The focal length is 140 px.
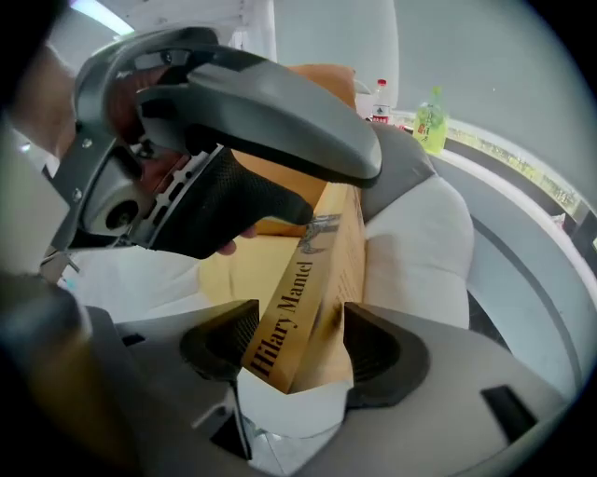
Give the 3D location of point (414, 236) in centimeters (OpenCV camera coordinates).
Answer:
(20.0, -0.2, 20.9)

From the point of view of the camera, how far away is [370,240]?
0.276 m

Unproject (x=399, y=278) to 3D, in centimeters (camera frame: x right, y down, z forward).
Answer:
(15.4, 6.4, 18.8)

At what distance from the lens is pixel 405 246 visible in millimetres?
211

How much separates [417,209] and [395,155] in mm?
152

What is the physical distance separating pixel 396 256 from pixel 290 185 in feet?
0.796

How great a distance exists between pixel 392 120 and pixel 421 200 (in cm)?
46.1

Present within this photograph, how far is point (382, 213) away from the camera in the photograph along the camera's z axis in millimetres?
299

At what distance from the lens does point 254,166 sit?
0.276 m

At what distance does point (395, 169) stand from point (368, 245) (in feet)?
0.662

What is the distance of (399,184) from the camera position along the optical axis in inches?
11.25

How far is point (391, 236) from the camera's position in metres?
0.244

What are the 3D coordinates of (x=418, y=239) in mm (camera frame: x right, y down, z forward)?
(201, 5, 200)

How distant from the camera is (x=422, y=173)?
25.7cm

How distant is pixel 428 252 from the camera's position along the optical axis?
0.177 metres

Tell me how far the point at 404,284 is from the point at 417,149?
1.076ft

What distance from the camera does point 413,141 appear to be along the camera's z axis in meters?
0.262
